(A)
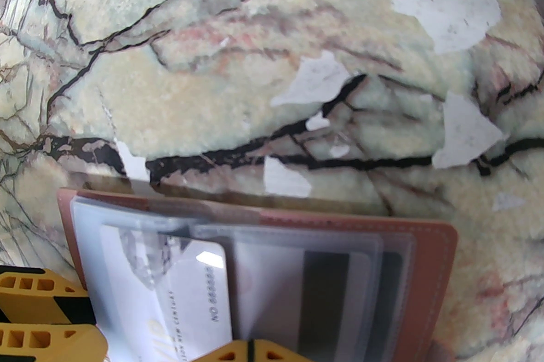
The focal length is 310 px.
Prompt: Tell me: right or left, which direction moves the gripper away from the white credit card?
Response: right

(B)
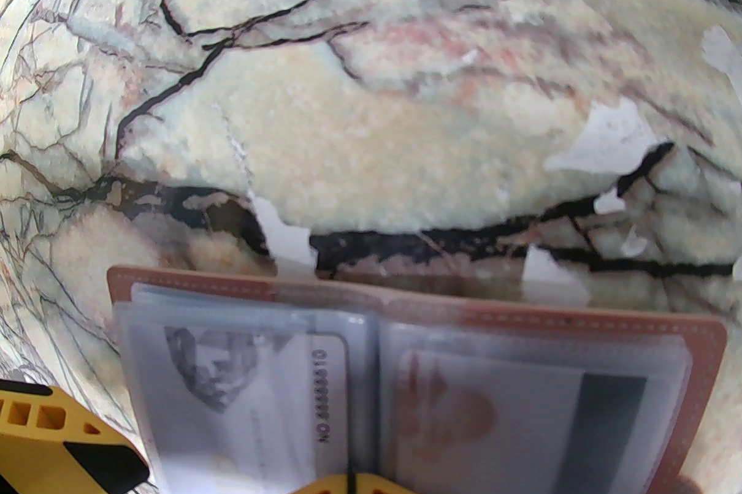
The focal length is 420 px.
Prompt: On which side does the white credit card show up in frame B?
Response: left

